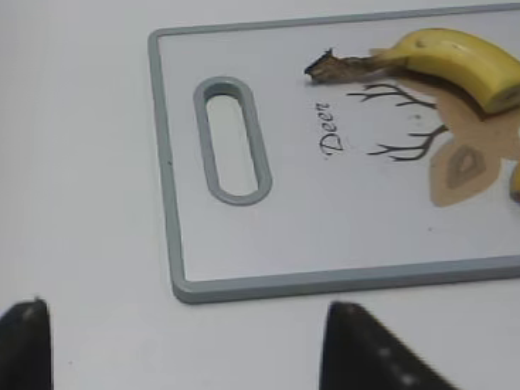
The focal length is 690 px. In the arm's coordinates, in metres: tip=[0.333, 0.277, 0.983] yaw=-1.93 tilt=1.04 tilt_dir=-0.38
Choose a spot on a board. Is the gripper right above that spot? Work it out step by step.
Board: pixel (184, 206)
Spot straight below the gripper: below the image
Offset right in the image ≈ 0.011 m
Offset up in the image ≈ 0.192 m
Image right, in the arm's axes = (cos(yaw), sin(yaw)) = (cos(-1.93), sin(-1.93)) = (-0.352, -0.936)
Image up, in the arm's axes = (-sin(yaw), cos(yaw)) = (0.936, -0.352)
Move = offset right × image right + offset up × image up = 0.011 × (-0.352, -0.936) + 0.192 × (0.936, -0.352) = (0.176, -0.078) m
Goal = tip + move = (0.333, 0.277) + (0.176, -0.078) = (0.509, 0.199) m
Length of the move = √(0.176² + (-0.078)²) = 0.193 m
Lined up (within 0.02 m)? 0.193 ≥ 0.02, so no
